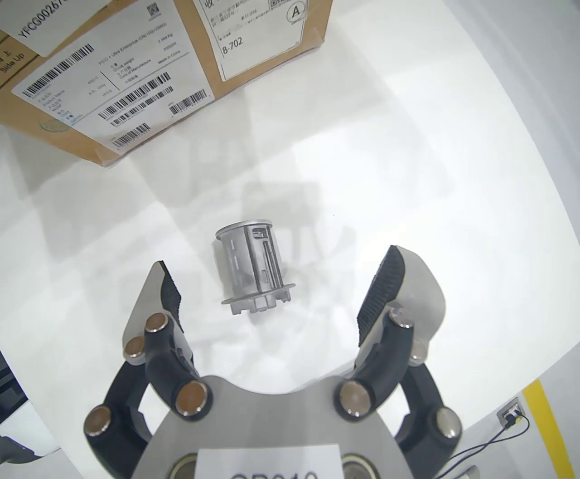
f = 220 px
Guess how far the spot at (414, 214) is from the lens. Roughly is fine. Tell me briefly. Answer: The camera is 195mm from the spot at (414, 214).
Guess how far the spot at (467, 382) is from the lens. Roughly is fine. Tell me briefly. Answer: The camera is 195mm from the spot at (467, 382).
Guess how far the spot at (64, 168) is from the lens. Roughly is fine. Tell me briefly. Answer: The camera is 199mm from the spot at (64, 168).
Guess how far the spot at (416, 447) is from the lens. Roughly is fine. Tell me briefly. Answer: The camera is 59mm from the spot at (416, 447).
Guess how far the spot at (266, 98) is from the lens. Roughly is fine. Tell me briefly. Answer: The camera is 196mm from the spot at (266, 98).
